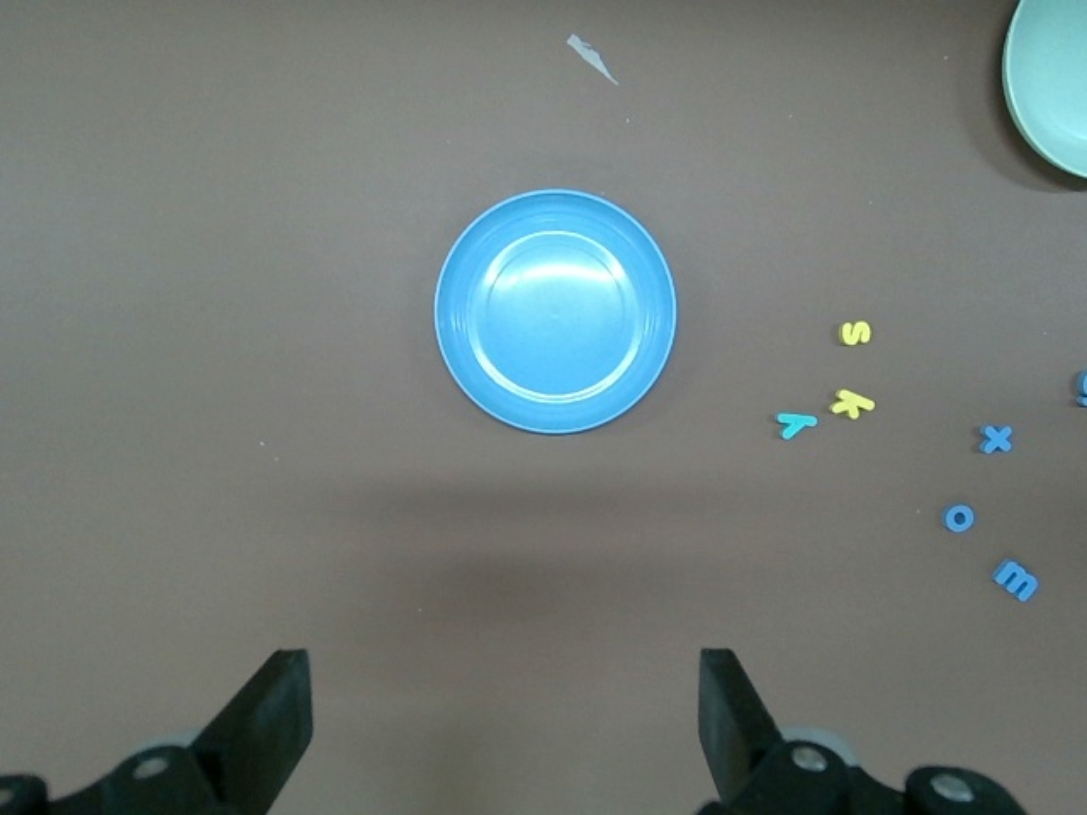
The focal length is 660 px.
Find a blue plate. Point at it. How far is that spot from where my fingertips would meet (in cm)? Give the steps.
Where the fingertips would meet: at (507, 663), depth ≈ 16.4 cm
Blue plate: at (556, 292), depth ≈ 55.2 cm
Forward = object depth − fingertip depth = 55.2 − 16.4 = 38.8 cm
Right of the fingertips ≈ 1.7 cm
Down from the fingertips ≈ -16.5 cm
Distance = √(forward² + right² + down²) = √(38.8² + 1.7² + (-16.5)²) = 42.2 cm
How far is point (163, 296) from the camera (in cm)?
55.6
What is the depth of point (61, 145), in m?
0.541
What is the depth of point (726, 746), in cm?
12.7
